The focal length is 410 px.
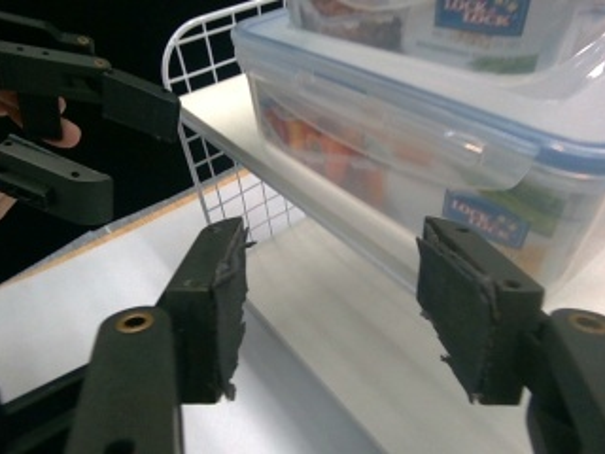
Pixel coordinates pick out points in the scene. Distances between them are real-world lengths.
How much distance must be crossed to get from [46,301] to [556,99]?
0.497 m

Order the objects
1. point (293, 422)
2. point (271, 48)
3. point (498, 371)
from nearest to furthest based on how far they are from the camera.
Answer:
point (498, 371) < point (271, 48) < point (293, 422)

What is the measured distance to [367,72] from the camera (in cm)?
15.3

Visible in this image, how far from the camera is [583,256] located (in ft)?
0.479

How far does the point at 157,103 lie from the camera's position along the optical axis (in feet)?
0.658

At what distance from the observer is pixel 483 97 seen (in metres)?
0.131

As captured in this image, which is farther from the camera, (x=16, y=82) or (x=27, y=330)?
(x=27, y=330)

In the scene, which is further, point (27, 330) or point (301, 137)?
point (27, 330)

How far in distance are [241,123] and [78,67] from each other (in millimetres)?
107

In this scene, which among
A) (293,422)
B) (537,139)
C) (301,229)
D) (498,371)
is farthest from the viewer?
(301,229)

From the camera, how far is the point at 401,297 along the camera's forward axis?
1.269ft

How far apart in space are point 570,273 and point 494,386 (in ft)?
0.299

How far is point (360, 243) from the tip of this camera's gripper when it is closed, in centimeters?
8.2

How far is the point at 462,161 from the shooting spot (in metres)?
0.129

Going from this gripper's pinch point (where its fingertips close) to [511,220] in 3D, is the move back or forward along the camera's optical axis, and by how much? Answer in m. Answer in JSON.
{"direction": "forward", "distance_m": 0.023}

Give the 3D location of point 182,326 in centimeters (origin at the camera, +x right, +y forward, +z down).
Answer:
(-2.0, 6.9, 1.7)

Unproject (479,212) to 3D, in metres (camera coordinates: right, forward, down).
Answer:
(0.061, 0.142, -0.005)

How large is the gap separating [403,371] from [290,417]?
0.323ft

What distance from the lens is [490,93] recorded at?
0.132m

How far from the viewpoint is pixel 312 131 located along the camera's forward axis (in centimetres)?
19.8

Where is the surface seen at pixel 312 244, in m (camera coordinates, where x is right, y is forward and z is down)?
(0.011, 0.452, 0.020)

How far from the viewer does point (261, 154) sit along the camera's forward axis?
0.805 ft

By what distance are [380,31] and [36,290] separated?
1.543ft

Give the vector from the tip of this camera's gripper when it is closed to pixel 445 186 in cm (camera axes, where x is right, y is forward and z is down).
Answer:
(4.3, 3.5, -2.1)

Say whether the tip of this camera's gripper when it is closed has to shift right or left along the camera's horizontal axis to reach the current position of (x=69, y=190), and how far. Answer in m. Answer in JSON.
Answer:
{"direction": "left", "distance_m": 0.091}

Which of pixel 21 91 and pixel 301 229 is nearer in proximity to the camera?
pixel 21 91

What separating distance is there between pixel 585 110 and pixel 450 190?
45 mm
